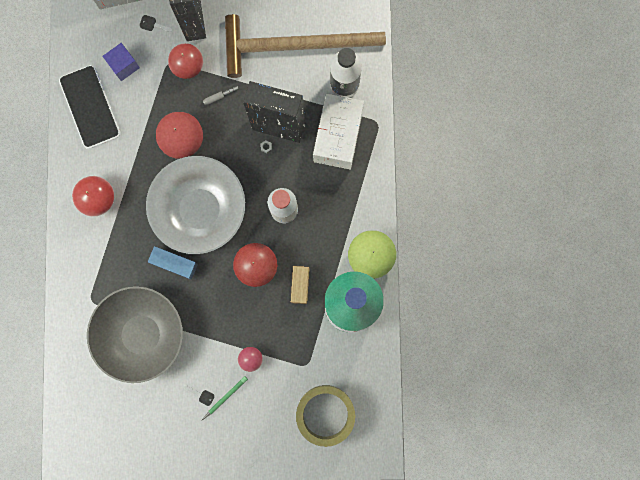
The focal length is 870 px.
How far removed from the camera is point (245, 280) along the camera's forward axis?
4.842ft

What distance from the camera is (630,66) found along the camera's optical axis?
254.2cm

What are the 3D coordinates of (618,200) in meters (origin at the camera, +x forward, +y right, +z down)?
(2.495, 0.858, -0.114)

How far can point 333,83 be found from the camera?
1514 mm

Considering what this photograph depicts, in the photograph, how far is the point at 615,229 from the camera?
248.5 cm

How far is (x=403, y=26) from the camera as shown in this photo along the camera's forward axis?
256.1 cm

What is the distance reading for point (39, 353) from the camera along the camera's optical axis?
8.049 feet

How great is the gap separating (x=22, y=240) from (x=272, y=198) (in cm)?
132.2

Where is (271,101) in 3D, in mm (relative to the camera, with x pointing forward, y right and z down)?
(1382, -77, -221)

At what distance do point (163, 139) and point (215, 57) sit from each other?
0.650 ft

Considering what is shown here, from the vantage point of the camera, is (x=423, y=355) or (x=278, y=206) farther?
(x=423, y=355)

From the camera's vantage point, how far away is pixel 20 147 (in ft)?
8.29

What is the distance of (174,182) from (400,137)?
1.12m

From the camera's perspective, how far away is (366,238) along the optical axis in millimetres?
1467

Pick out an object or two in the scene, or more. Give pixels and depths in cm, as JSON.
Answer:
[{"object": "box", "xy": [338, 131], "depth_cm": 149.9}, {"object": "bowl", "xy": [134, 334], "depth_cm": 151.6}]

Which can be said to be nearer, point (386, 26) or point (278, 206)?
point (278, 206)

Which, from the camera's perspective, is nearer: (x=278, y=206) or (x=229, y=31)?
(x=278, y=206)

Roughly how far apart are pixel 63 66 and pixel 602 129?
1.59 m
